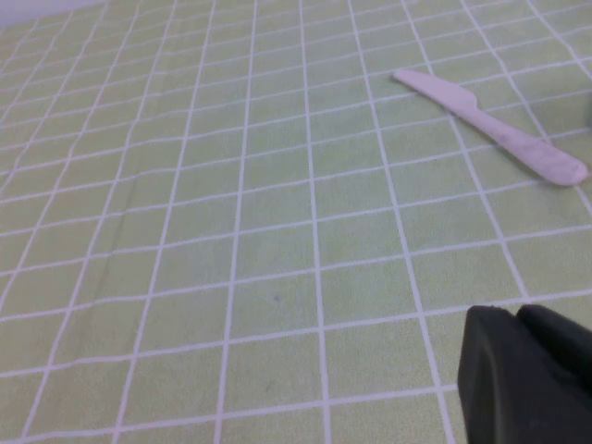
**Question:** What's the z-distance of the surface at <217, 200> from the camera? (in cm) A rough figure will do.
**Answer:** About 38 centimetres from the camera.

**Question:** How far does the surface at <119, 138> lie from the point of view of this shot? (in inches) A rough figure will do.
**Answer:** Approximately 18 inches.

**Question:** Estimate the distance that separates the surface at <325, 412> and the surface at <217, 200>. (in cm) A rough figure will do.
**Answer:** ~18 centimetres

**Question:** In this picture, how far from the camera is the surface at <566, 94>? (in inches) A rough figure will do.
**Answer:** It's roughly 15 inches from the lens.

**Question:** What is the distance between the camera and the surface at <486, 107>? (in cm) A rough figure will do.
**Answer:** Estimated at 38 centimetres.

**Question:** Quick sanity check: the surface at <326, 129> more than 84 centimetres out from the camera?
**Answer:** no

